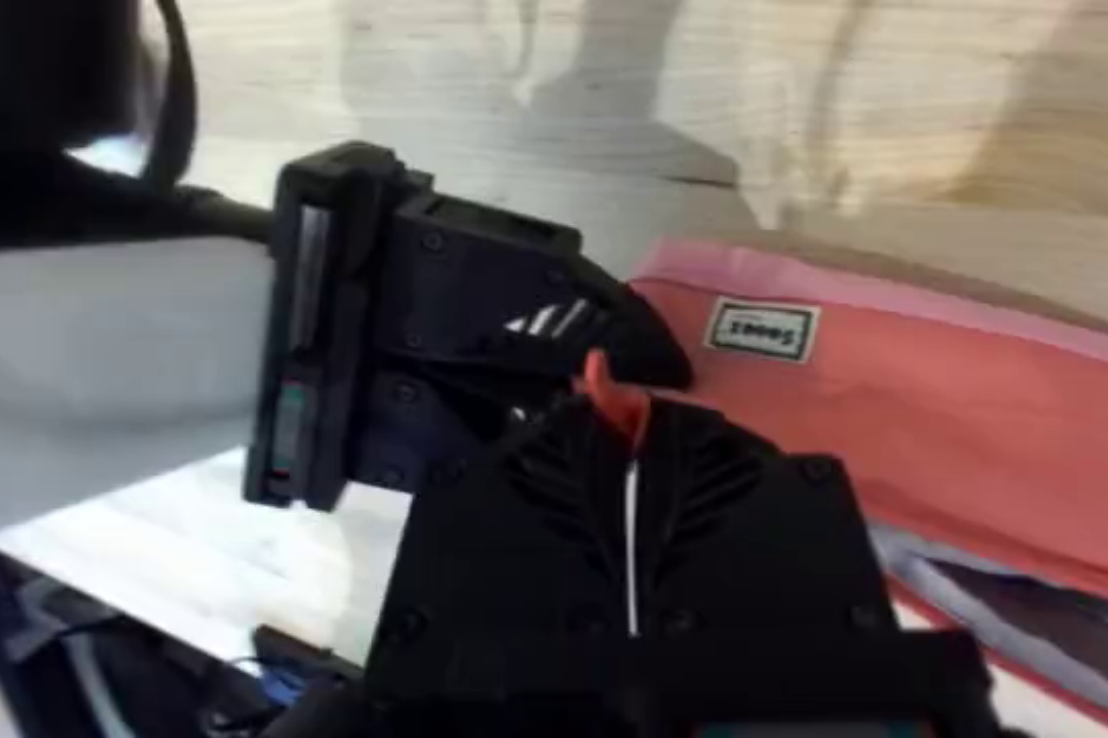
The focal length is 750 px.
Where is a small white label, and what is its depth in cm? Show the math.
Location: (766, 329)
Edges: (712, 321), (814, 335)
Apparent size = √((814 - 712)² + (335 - 321)²) = 103 px
Real size ≈ 3.4 cm
Depth = focal length × real size / apparent size = 750 × 3.4 / 103 = 24.8 cm
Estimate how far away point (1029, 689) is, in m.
0.32
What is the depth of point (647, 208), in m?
0.31
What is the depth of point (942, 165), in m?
0.26
